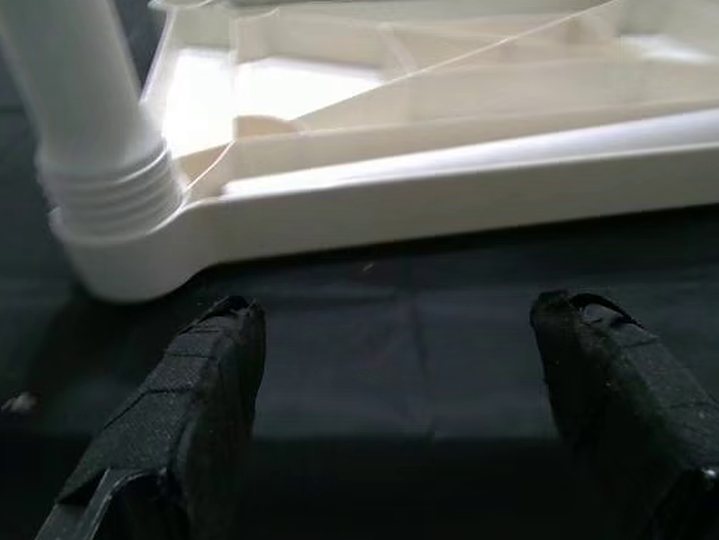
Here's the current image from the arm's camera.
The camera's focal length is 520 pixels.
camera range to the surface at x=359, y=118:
258 millimeters
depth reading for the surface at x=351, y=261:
213 millimeters
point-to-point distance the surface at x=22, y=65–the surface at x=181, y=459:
140 millimeters
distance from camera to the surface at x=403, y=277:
206 millimeters
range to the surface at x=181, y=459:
61 millimeters
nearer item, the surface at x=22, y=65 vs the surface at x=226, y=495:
the surface at x=226, y=495
